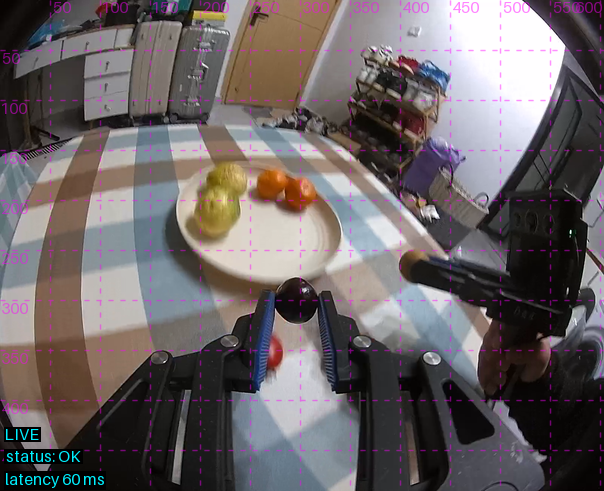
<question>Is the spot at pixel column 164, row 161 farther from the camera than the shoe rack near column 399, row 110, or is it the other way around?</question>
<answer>Farther: the shoe rack near column 399, row 110</answer>
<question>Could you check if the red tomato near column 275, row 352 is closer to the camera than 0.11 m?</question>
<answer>No.</answer>
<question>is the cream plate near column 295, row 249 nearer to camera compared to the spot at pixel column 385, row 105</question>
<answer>Yes.</answer>
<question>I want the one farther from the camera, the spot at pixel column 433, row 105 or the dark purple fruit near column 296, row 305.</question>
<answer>Probably the spot at pixel column 433, row 105.</answer>
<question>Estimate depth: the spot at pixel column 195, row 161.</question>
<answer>Approximately 0.341 m.</answer>
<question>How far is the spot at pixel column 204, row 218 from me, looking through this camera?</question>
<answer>Depth: 0.216 m.</answer>
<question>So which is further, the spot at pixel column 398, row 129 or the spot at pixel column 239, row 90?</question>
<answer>The spot at pixel column 239, row 90, by depth.</answer>
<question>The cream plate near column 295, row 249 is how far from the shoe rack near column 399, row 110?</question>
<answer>That's roughly 1.633 m.</answer>
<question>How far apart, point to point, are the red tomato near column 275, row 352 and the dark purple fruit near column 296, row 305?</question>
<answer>Close to 0.071 m.</answer>
